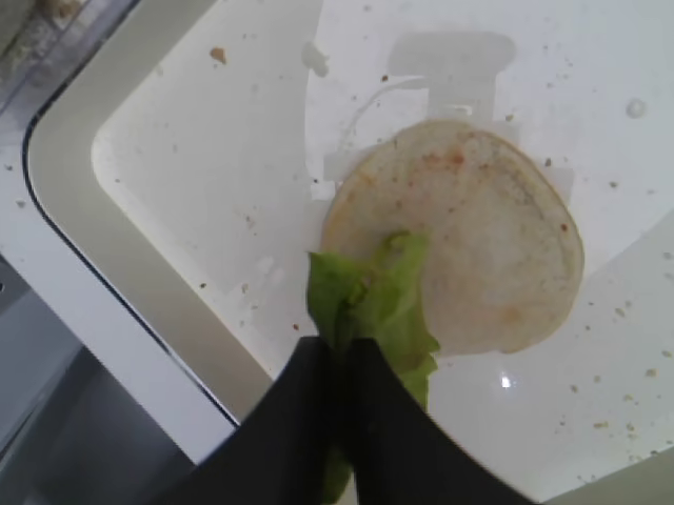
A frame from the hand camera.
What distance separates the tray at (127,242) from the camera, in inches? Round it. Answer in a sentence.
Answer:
The tray at (127,242) lies at roughly 8 inches from the camera.
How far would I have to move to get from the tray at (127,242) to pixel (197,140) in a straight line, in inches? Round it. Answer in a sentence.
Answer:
The straight-line distance between the tray at (127,242) and pixel (197,140) is 2 inches.
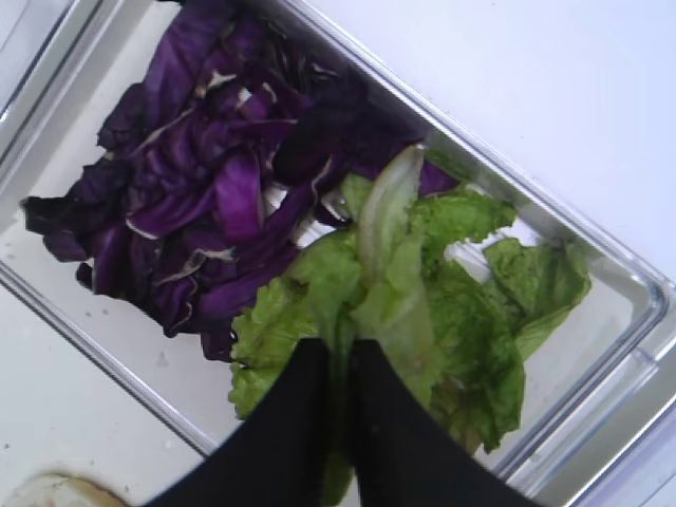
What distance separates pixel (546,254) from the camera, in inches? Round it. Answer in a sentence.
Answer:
Pixel (546,254) lies at roughly 8 inches from the camera.
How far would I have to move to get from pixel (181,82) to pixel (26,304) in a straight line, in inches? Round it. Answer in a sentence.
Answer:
The straight-line distance between pixel (181,82) and pixel (26,304) is 5 inches.
